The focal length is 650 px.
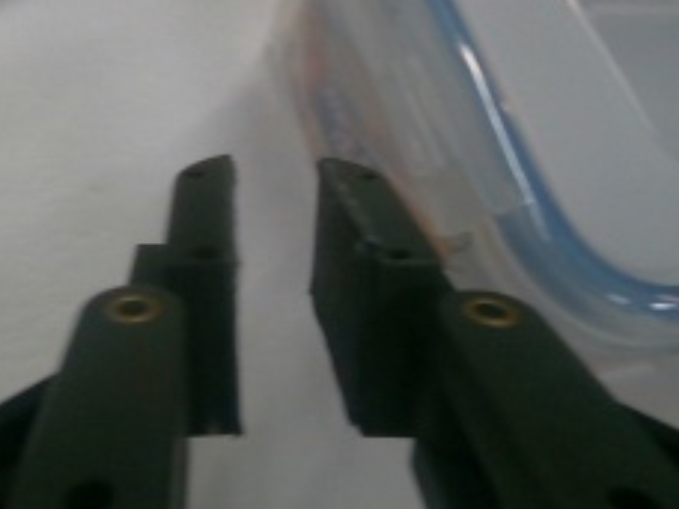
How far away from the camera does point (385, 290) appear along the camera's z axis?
0.083 metres

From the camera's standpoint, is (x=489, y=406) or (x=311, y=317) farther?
(x=311, y=317)

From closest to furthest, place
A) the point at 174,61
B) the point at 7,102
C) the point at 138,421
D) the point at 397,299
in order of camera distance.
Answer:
the point at 138,421 → the point at 397,299 → the point at 7,102 → the point at 174,61

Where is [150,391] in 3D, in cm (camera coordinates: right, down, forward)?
(-1.9, 1.4, 6.2)

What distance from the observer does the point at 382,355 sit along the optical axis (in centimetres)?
8.6

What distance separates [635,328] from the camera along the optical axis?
0.094m

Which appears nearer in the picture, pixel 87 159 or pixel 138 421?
pixel 138 421

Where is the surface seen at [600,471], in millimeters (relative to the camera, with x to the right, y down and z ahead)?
(21, 18, 59)

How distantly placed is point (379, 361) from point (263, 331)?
0.058 meters

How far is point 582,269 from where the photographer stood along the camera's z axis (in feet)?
0.302

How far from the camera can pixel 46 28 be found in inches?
6.19

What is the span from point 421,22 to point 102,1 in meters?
0.104

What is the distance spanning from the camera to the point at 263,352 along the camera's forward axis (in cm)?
13.9

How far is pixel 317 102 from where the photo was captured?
6.04 inches

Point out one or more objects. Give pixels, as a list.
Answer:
- box (611, 96)

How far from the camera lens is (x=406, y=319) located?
0.085 meters

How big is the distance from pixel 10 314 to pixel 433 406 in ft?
0.291
